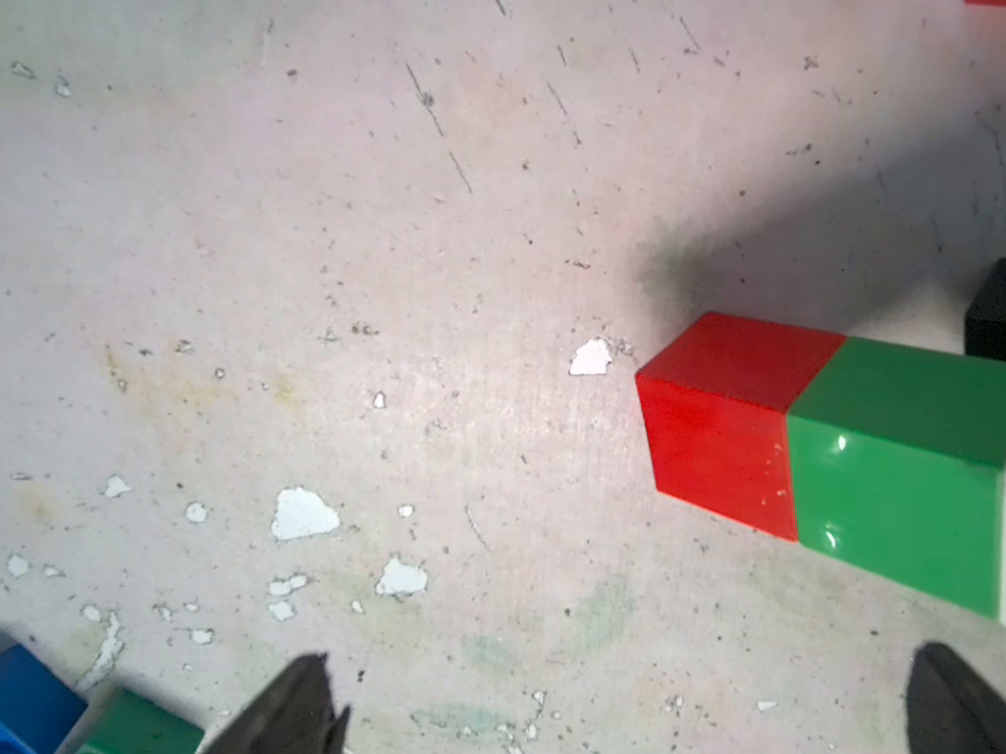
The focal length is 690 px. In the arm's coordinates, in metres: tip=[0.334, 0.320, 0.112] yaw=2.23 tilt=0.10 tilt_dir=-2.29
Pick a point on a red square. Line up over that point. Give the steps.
Red square: pixel (721, 384)
Where the gripper would land: (616, 346)
Error right in the image ≈ 0.022 m
Error up in the image ≈ 0.015 m (measured in the arm's xy plane; from this camera angle, the point appears below the landing spot)
Image right, in the arm's axes = (cos(yaw), sin(yaw)) = (cos(2.23), sin(2.23)) = (-0.612, 0.790)
Image up, in the arm's axes = (-sin(yaw), cos(yaw)) = (-0.790, -0.612)
Move = error right × image right + error up × image up = 0.022 × (-0.612, 0.790) + 0.015 × (-0.790, -0.612) = (-0.025, 0.008) m
New position = tip + move = (0.334, 0.320) + (-0.025, 0.008) = (0.309, 0.328) m
Length of the move = √((-0.025)² + 0.008²) = 0.026 m
Lined up already (within 0.02 m)? 0.026 ≥ 0.02, so no
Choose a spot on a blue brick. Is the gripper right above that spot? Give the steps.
Blue brick: pixel (0, 715)
Where the gripper would land: (616, 346)
Error right in the image ≈ -0.193 m
Error up in the image ≈ -0.114 m
Image right, in the arm's axes = (cos(yaw), sin(yaw)) = (cos(2.23), sin(2.23)) = (-0.612, 0.790)
Image up, in the arm's axes = (-sin(yaw), cos(yaw)) = (-0.790, -0.612)
Move = error right × image right + error up × image up = -0.193 × (-0.612, 0.790) + (-0.114) × (-0.790, -0.612) = (0.208, -0.083) m
New position = tip + move = (0.334, 0.320) + (0.208, -0.083) = (0.542, 0.237) m
Length of the move = √(0.208² + (-0.083)²) = 0.224 m
Lined up (within 0.02 m)? 0.224 ≥ 0.02, so no
